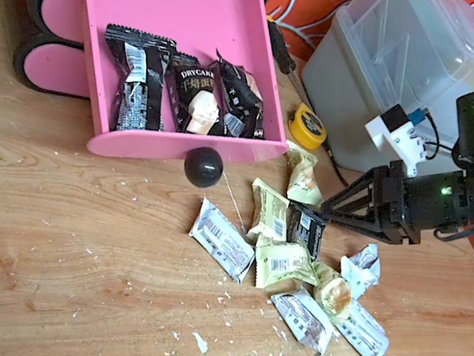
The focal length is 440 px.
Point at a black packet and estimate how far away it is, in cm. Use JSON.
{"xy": [144, 52], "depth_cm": 32.2}
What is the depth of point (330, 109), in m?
0.652
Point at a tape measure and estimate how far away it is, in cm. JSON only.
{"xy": [308, 131], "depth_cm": 62.1}
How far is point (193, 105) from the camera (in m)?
0.334
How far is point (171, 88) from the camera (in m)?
0.350
